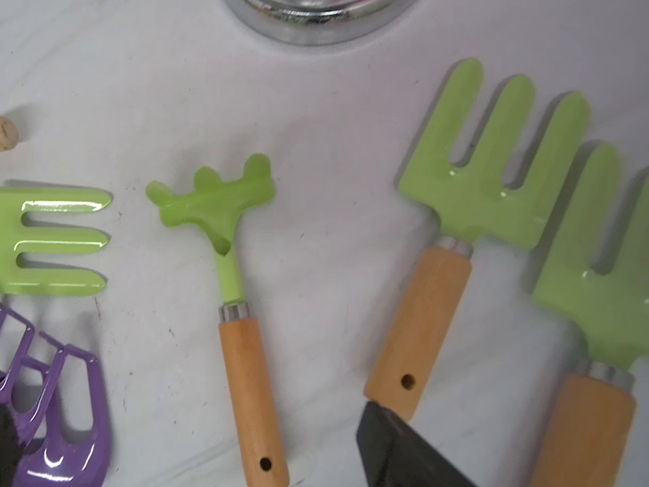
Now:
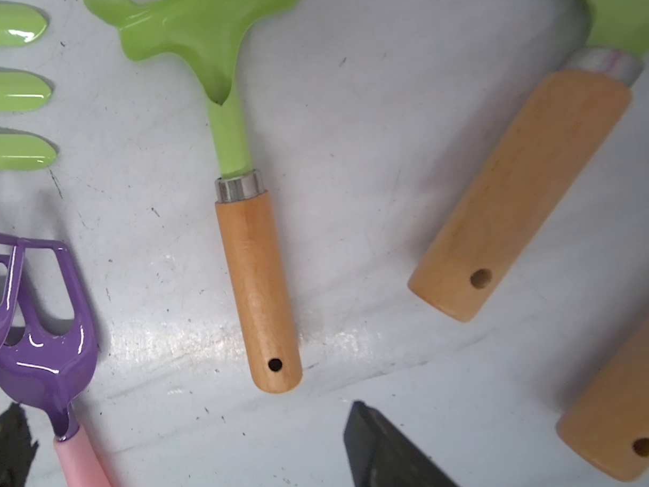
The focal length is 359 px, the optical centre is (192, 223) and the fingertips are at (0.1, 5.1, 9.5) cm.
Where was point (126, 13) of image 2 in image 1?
[166, 199]
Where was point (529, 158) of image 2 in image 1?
[421, 298]
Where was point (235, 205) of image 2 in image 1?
[232, 323]
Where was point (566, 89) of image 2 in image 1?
[434, 257]
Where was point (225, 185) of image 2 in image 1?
[225, 310]
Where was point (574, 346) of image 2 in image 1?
[507, 460]
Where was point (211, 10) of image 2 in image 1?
[219, 201]
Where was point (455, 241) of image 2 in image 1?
[387, 354]
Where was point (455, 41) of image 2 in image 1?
[368, 228]
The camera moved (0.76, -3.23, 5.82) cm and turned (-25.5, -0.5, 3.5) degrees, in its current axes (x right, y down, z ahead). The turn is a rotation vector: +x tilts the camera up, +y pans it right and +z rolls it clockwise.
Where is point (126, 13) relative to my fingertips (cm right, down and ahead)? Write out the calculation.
Match in image 1: (166, 199)
Lens distortion: small
Corrected for the turn = (166, 199) rotated by (25.5, 0.5, -3.5) degrees = (159, 23)
Disparity in x = 159 - 126 = 33 px
Pixels from centre = 159 - 192 = -33 px
Depth = (focal length × move right - pixels from centre × move ahead) / disparity = (359 × 0.76 - (-33) × 5.82) / 33 = (272.84 - (-192.06)) / 33 = 464.9 / 33 = 14.1 cm
Right of the camera ≈ -2.6 cm
Down from the camera ≈ -7.7 cm
Offset = (right, down, depth) - fingertips = (-2.6, -7.7, 14.1) - (0.1, 5.1, 9.5) = (-2.7, -12.8, 4.6) cm
Between the fingers? no
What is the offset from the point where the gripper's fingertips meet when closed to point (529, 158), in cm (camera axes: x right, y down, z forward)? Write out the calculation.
Match in image 1: (421, 298)
Lens distortion: small
Corrected for the turn = (421, 298) rotated by (25.5, 0.5, -3.5) degrees = (428, 121)
Disparity in x = 428 - 529 = -101 px
Pixels from centre = 428 - 192 = 236 px
Depth = (focal length × move right - pixels from centre × move ahead) / disparity = (359 × 0.76 - 236 × 5.82) / (-101) = (272.84 - 1373.52) / (-101) = -1100.68 / (-101) = 10.9 cm
Right of the camera ≈ 10.3 cm
Down from the camera ≈ -1.8 cm
Offset = (right, down, depth) - fingertips = (10.3, -1.8, 10.9) - (0.1, 5.1, 9.5) = (10.2, -6.9, 1.4) cm
Between the fingers? no
